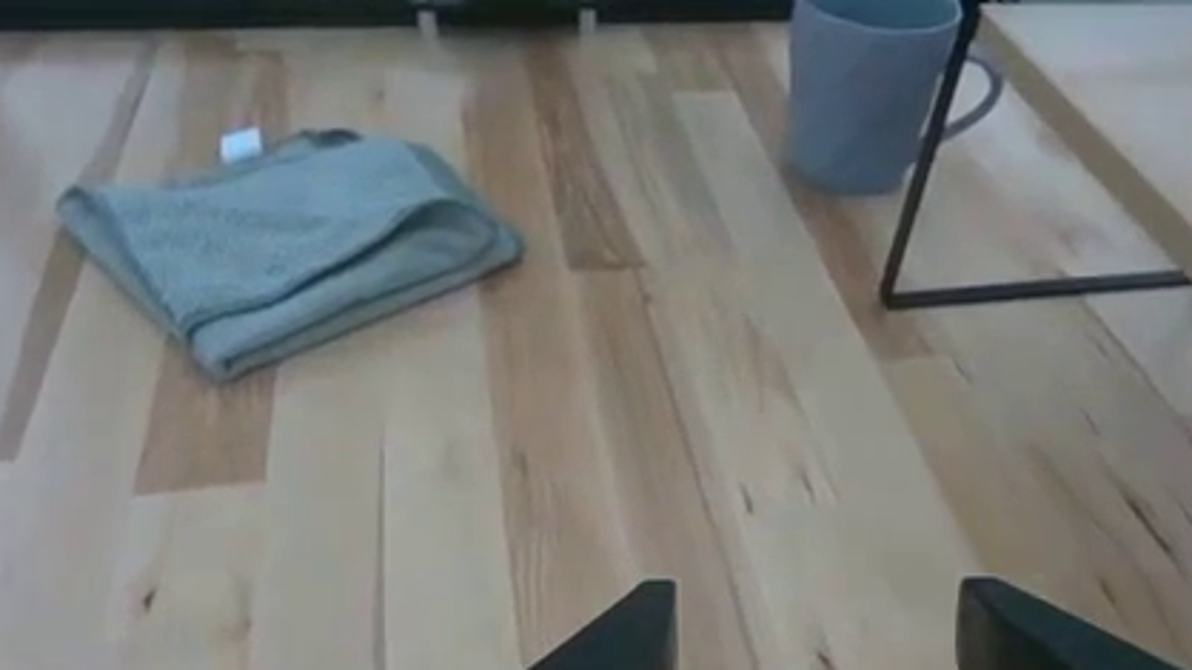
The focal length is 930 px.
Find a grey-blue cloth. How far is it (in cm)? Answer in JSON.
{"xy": [300, 243], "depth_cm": 43.2}
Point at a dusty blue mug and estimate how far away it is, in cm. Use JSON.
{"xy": [888, 61], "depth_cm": 46.8}
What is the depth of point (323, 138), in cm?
50.5
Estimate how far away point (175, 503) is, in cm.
34.3
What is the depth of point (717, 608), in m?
0.34
